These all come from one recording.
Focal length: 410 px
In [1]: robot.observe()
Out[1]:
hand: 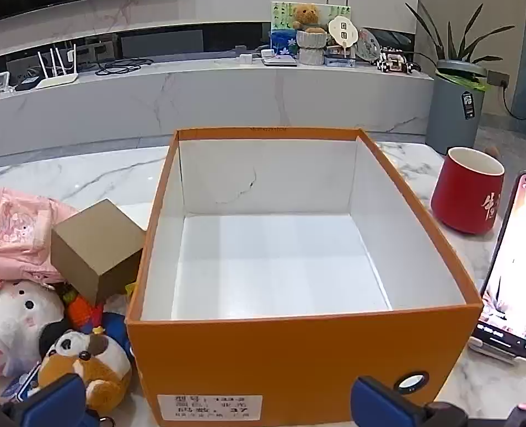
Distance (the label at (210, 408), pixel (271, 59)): 185.3 cm.
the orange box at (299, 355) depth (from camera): 22.9 cm.
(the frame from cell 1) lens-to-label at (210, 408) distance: 25.2 cm.
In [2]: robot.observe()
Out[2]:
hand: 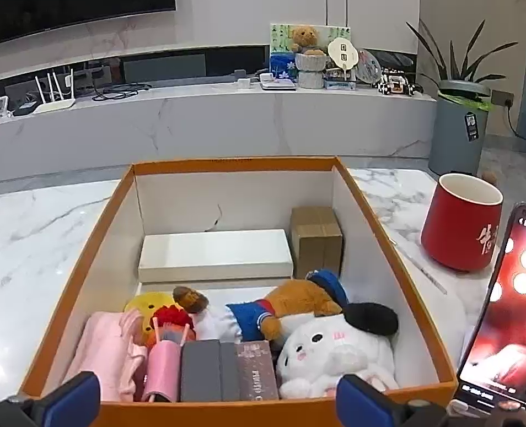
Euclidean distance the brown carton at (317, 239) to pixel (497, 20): 228.3 cm.
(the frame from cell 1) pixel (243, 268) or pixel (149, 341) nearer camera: Pixel (149, 341).
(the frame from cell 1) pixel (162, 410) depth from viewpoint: 24.9 cm.
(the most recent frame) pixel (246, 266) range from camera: 45.7 cm.
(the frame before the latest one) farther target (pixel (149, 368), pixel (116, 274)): Pixel (116, 274).
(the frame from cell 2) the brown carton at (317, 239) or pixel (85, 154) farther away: Pixel (85, 154).
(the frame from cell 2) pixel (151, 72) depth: 209.9 cm.
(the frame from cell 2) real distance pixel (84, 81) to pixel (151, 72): 39.1 cm.
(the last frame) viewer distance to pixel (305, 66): 197.3 cm.
